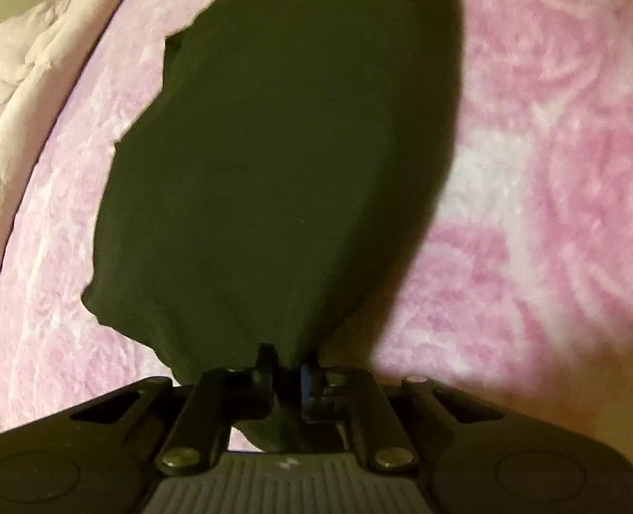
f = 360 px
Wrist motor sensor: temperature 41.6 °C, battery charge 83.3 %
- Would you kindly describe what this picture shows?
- A black gripper is pinching the end of a dark green piece of cloth that lies over a pink and white patterned blanket, with some cream fabric at the upper left.
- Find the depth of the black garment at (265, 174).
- 19.8 centimeters
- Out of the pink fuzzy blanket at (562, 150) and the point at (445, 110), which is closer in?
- the pink fuzzy blanket at (562, 150)
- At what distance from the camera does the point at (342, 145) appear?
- 17.6 centimeters
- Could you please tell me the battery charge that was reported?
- The reported battery charge is 83.3 %.
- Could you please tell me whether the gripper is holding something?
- Yes, it is.
